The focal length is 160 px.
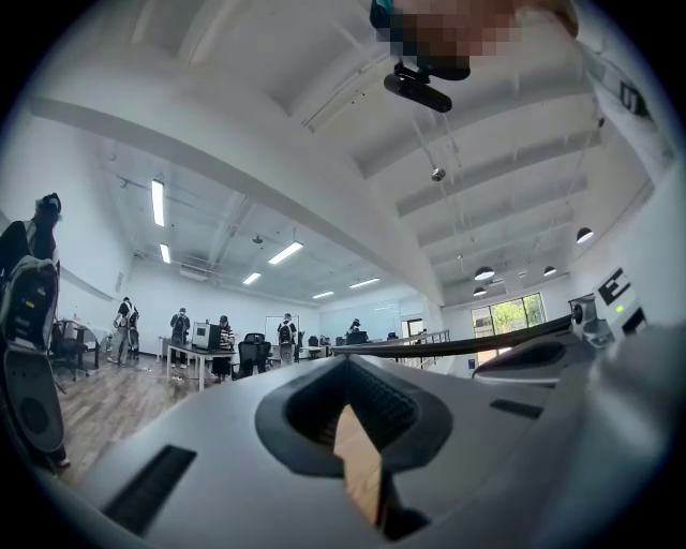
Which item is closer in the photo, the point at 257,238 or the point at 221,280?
the point at 257,238

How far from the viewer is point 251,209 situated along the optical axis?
2.79m

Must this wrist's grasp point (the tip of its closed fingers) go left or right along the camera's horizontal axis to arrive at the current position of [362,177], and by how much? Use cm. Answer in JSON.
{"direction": "right", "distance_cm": 30.4}

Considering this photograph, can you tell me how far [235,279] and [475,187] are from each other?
7.29 meters

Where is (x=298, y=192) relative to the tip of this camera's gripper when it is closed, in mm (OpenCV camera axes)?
(-407, -775, 1187)

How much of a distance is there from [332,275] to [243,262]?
3200 millimetres

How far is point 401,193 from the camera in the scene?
3.05m

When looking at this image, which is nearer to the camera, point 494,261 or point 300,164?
point 300,164

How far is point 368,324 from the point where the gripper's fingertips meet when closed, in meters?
6.04

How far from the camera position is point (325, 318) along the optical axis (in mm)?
6424

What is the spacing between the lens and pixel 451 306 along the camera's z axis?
562.2 centimetres

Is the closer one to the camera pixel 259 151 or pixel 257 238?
pixel 259 151

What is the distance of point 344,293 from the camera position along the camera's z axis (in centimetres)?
642.3

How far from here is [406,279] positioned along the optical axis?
3257 mm

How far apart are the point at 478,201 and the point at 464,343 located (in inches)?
159.05

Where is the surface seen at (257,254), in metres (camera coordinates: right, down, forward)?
(-2.603, -0.607, 4.517)

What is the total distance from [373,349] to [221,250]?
15.937ft

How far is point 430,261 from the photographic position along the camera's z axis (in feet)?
17.97

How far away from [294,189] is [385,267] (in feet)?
6.19

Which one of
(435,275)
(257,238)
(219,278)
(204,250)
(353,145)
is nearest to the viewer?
(353,145)

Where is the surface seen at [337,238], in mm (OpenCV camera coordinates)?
(-79, -412, 1804)

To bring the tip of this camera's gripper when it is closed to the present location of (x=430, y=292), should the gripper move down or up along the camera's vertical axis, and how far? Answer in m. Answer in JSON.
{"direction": "down", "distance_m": 0.481}

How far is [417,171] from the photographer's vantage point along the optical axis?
2.52 meters

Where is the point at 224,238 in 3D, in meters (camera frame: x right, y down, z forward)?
(-3.028, -0.919, 3.502)

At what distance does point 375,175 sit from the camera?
257.4 cm

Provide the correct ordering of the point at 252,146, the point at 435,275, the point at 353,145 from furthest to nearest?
the point at 435,275 → the point at 353,145 → the point at 252,146

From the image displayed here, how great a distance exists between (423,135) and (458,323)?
6.20 m
